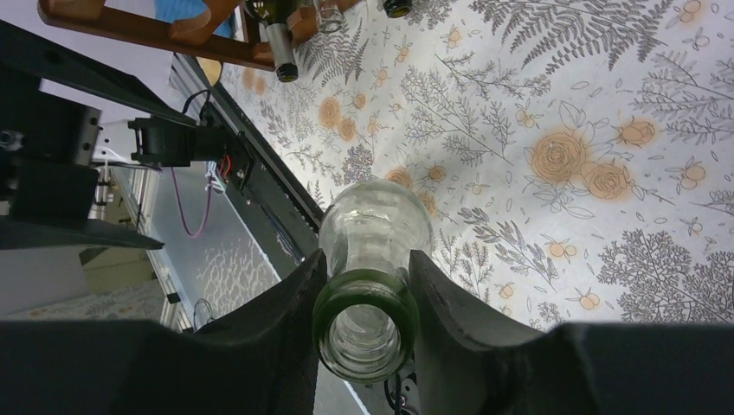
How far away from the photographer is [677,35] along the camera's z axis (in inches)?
9.86

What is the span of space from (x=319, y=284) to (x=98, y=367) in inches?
3.60

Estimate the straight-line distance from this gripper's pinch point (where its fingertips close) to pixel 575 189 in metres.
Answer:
0.228

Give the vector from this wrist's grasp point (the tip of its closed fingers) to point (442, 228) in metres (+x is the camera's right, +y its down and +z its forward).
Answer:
(0.076, -0.001, 0.241)

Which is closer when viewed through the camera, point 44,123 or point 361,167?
point 44,123

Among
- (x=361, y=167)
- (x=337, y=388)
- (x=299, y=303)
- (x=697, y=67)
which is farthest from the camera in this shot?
(x=337, y=388)

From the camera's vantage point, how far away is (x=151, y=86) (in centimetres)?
83.4

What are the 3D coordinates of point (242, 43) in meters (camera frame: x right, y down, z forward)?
(-0.178, -0.235, 0.519)

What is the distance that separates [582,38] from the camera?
288 millimetres

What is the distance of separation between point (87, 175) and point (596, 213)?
39.4 centimetres

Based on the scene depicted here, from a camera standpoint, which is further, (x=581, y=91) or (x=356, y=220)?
(x=581, y=91)

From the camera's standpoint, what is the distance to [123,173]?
116.9 cm

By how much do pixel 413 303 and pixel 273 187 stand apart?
0.508m

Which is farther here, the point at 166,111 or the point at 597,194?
the point at 597,194

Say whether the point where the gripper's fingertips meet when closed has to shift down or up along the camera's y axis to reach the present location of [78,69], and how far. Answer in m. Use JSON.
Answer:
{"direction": "up", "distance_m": 0.106}

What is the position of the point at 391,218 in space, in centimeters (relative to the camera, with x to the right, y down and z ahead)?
(1.1, 0.3, 19.4)

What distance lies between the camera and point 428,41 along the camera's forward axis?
38.1cm

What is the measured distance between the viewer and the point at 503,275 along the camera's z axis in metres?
0.350

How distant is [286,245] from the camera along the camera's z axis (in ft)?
1.912

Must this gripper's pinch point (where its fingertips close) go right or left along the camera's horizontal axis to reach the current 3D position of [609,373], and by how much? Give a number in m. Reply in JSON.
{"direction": "right", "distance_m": 0.021}

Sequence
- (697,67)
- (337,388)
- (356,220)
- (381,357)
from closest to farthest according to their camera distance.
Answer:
1. (381,357)
2. (356,220)
3. (697,67)
4. (337,388)

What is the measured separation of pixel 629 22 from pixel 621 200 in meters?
0.128

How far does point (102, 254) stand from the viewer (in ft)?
7.629

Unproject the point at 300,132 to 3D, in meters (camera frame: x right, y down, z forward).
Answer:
(-0.100, -0.114, 0.537)

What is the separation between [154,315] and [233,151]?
2.126 m

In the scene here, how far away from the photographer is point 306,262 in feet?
0.425

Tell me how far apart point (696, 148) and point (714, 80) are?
4.3cm
